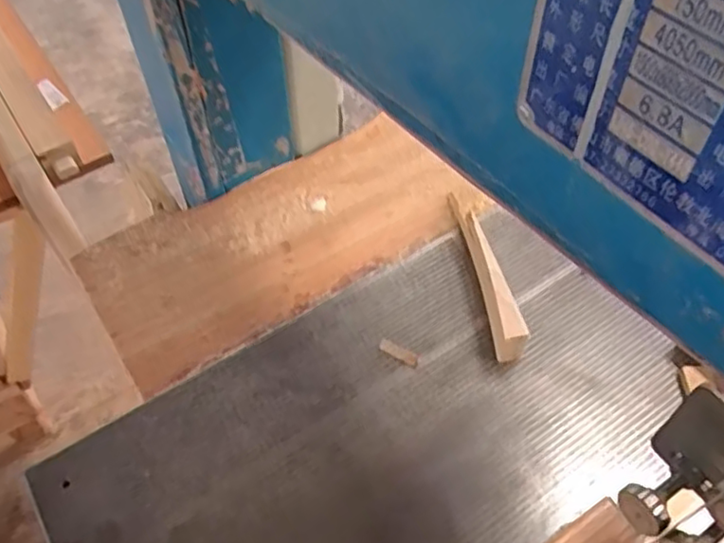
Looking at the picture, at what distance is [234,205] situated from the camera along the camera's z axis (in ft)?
2.276

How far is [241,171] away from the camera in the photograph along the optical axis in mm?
697

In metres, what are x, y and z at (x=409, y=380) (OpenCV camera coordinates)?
(0.043, 0.097, 0.574)

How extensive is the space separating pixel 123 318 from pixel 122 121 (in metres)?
1.386

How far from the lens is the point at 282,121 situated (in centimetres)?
68.5

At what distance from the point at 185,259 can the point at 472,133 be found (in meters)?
0.474

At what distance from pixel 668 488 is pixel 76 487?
0.438 meters

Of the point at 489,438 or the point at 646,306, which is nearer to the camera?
the point at 646,306

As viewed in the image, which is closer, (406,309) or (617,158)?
(617,158)

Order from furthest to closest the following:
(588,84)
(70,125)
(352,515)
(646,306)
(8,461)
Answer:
(8,461)
(70,125)
(352,515)
(646,306)
(588,84)

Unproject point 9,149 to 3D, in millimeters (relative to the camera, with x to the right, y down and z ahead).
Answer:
(-473, -164, 860)

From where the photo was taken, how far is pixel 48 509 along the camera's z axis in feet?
1.667

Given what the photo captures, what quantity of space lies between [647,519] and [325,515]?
0.238m

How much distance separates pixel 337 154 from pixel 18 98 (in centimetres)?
49.2

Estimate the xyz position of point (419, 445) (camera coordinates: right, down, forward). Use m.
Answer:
(0.048, 0.146, 0.539)

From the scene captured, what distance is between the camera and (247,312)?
2.006 ft

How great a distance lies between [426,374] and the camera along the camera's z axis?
0.578 meters

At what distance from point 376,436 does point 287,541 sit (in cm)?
11.0

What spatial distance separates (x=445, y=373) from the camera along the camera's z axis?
57.9 cm

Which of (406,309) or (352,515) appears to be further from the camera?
(406,309)

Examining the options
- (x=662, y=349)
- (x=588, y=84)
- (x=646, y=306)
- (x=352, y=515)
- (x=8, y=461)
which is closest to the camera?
(x=588, y=84)

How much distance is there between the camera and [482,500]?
1.684 ft

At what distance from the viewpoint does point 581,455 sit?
1.766 feet
